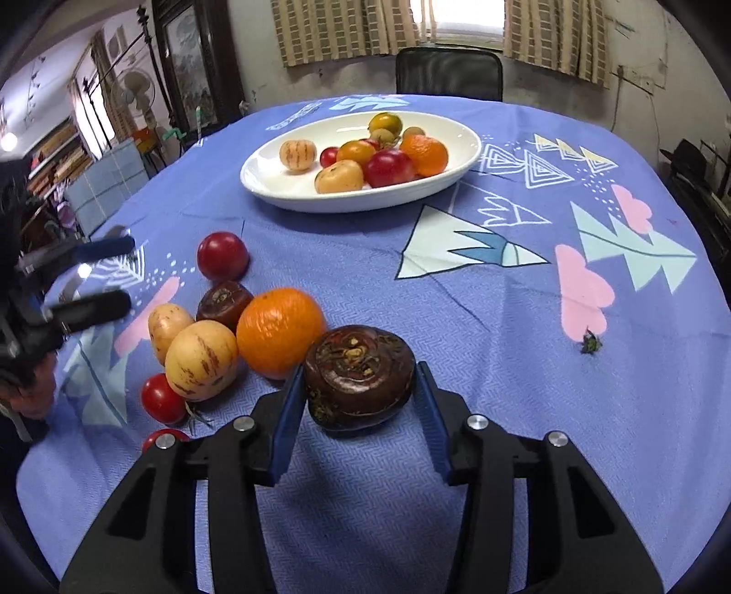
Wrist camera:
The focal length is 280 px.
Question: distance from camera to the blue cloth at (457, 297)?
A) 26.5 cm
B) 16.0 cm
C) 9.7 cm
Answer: B

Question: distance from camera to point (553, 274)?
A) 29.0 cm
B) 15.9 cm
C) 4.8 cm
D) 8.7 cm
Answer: B

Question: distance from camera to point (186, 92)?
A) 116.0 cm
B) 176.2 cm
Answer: A

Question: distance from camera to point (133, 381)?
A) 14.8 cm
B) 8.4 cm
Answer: A

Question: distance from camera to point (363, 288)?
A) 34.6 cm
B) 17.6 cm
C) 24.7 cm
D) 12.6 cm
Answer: B

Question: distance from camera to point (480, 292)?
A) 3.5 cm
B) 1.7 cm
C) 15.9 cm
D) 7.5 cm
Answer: C

